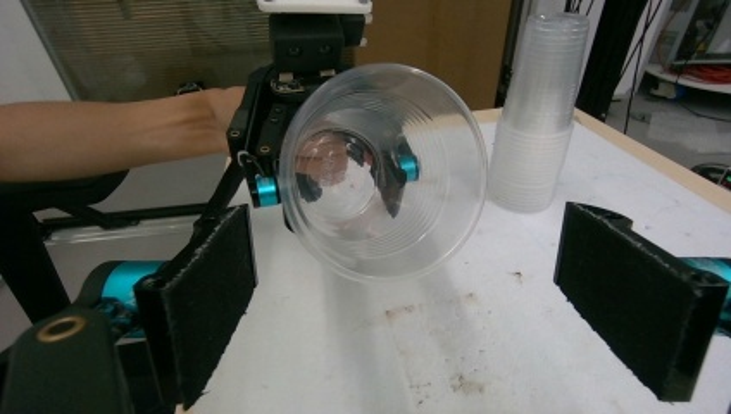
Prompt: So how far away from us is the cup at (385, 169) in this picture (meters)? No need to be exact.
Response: 0.21 m

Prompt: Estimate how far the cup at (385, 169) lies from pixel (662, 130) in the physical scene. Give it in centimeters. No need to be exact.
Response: 241 cm

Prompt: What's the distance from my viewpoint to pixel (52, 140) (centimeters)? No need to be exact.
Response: 33 cm

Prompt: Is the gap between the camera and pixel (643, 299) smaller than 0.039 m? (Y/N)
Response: N

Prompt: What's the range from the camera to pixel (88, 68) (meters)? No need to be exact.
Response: 2.16 m

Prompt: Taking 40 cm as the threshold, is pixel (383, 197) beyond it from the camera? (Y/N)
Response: N

